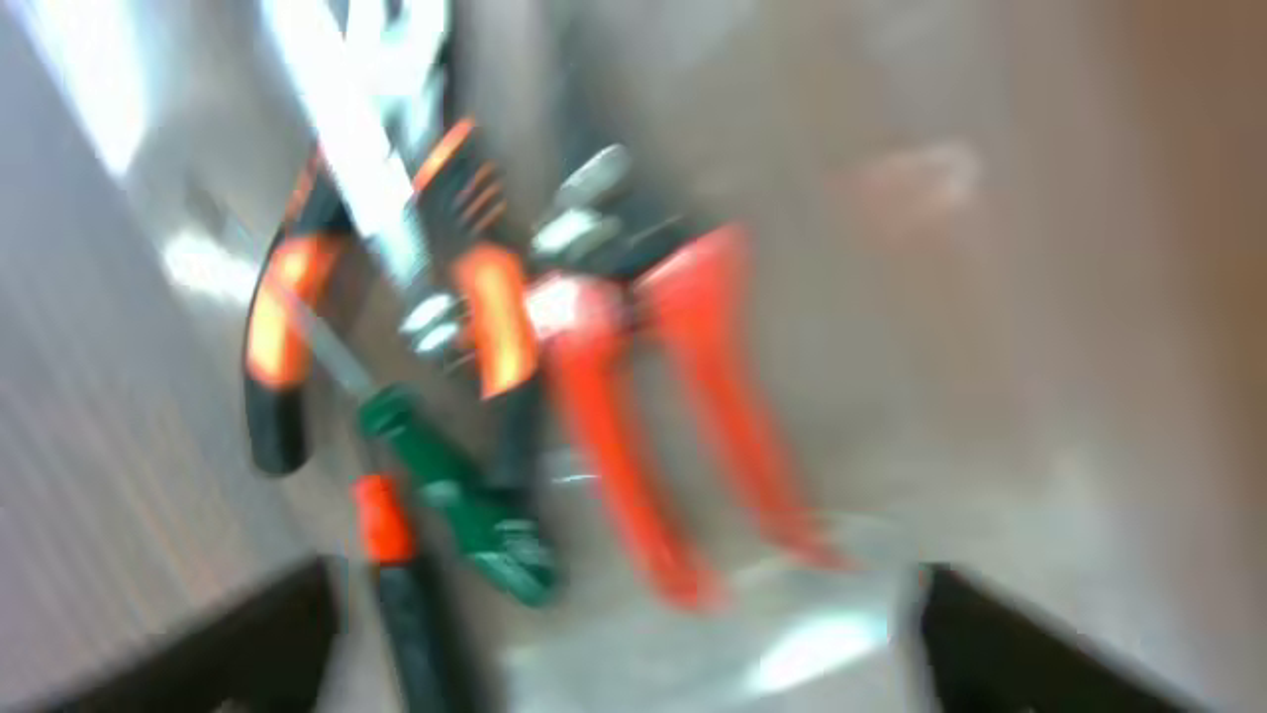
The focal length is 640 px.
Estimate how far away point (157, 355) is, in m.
0.190
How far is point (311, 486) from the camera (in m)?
0.195
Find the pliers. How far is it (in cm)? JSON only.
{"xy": [648, 266], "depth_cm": 16.7}
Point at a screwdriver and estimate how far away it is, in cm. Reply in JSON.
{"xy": [503, 551], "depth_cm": 17.8}
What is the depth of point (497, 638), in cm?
20.2
